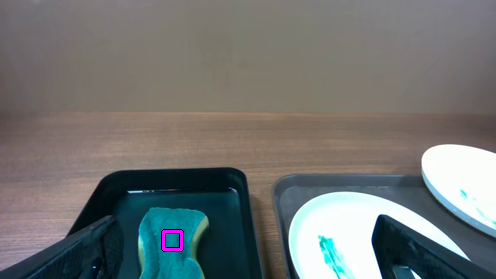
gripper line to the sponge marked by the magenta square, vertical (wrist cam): 130 mm down
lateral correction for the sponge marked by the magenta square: 76 mm to the left
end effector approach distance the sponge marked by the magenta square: 111 mm
